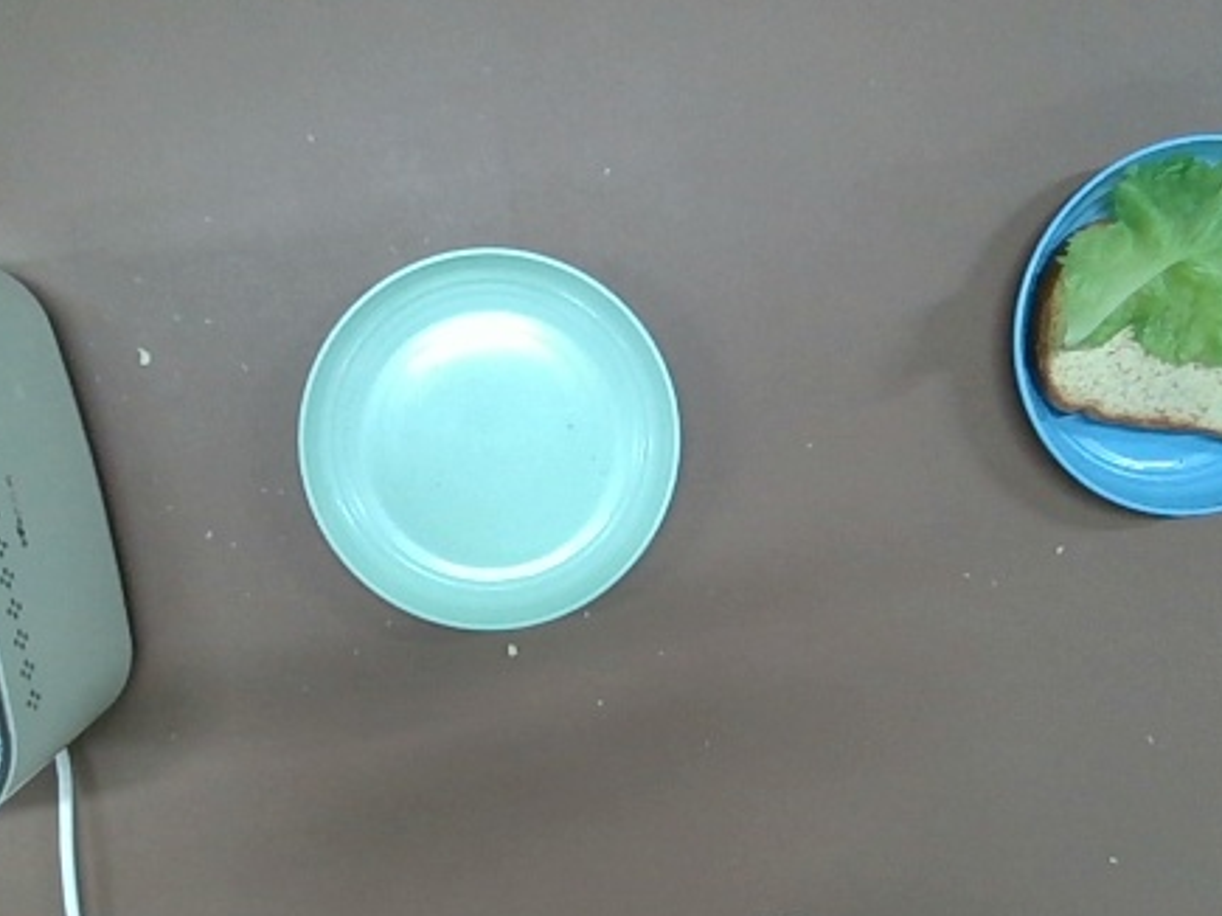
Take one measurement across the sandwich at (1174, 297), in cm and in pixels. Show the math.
True size ≈ 14.0 cm
Opposite edges: (1156, 427), (1195, 157)
Apparent size = √((1195 − 1156)² + (427 − 157)²) = 273 px
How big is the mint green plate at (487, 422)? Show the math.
True size ≈ 19.6 cm
Opposite edges: (301, 439), (678, 439)
Apparent size = 678 − 301 = 377 px
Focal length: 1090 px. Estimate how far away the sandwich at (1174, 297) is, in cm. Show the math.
Depth = focal length × true size ÷ apparent size = 1090 × 14.0 ÷ 273 = 55.9 cm
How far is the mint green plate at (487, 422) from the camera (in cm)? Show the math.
Depth = focal length × true size ÷ apparent size = 1090 × 19.6 ÷ 377 = 56.7 cm
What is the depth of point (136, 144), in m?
0.563
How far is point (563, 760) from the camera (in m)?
0.616
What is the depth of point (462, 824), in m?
0.621
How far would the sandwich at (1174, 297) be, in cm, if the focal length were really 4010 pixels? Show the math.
Depth = focal length × true size ÷ apparent size = 4010 × 14.0 ÷ 273 = 205.6 cm
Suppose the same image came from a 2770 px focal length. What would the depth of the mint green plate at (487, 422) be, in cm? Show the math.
Depth = focal length × true size ÷ apparent size = 2770 × 19.6 ÷ 377 = 144.0 cm
